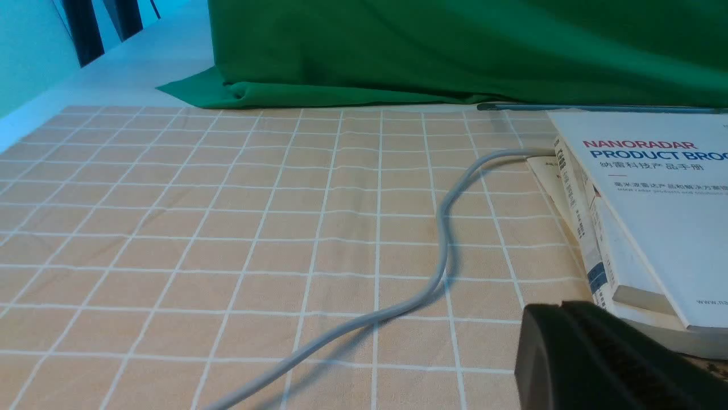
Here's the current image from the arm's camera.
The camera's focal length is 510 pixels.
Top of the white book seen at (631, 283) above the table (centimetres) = 3.6
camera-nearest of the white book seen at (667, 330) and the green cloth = white book
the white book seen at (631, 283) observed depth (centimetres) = 28.3
